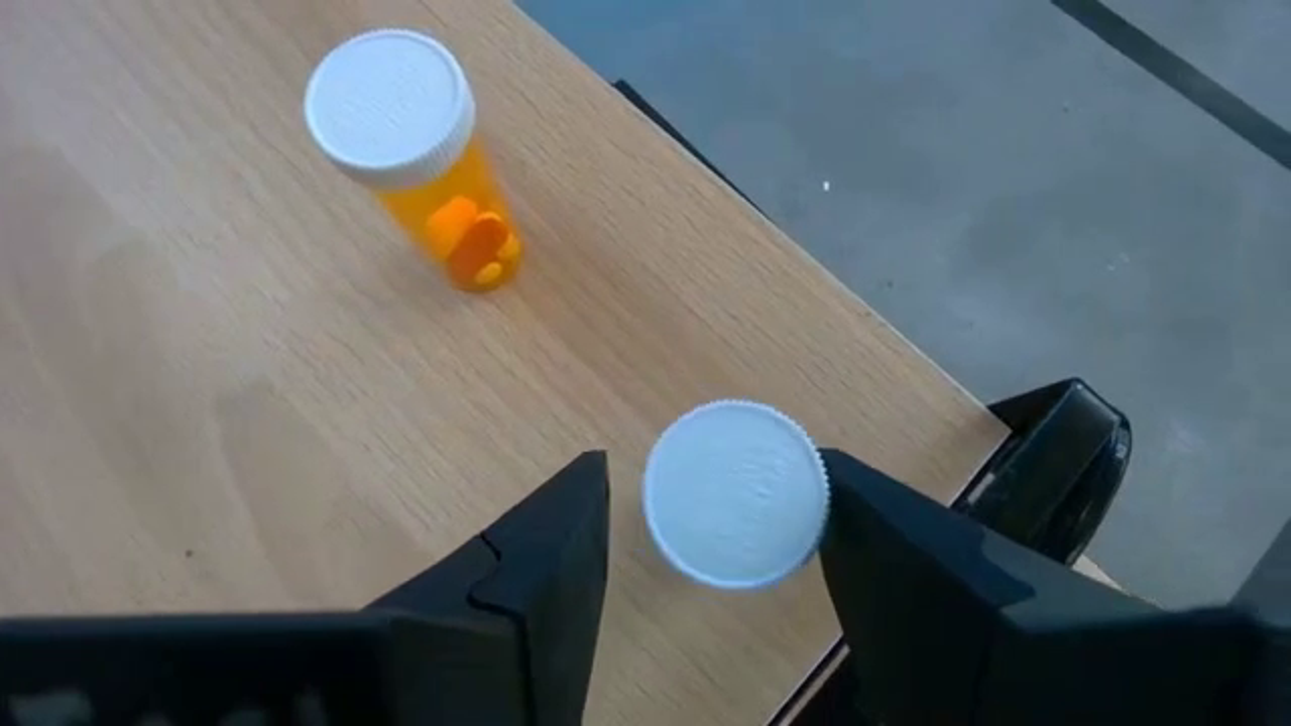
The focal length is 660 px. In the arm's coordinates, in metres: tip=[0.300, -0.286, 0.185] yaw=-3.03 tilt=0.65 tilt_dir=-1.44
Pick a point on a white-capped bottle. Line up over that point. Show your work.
White-capped bottle: at (735, 495)
Where the gripper would land: (720, 475)
Error right in the image ≈ 0.000 m
Error up in the image ≈ -0.005 m
Image right, in the arm's axes = (cos(yaw), sin(yaw)) = (cos(-3.03), sin(-3.03)) = (-0.994, -0.111)
Image up, in the arm's axes = (-sin(yaw), cos(yaw)) = (0.111, -0.994)
Move = error right · image right + error up · image up = 0.000 · (-0.994, -0.111) + (-0.005) · (0.111, -0.994) = (-0.001, 0.005) m
Goal = tip + move = (0.300, -0.286) + (-0.001, 0.005) = (0.299, -0.281) m
Length of the move = √((-0.001)² + 0.005²) = 0.005 m
Lined up to begin with (within 0.02 m)? 0.005 < 0.02, so yes
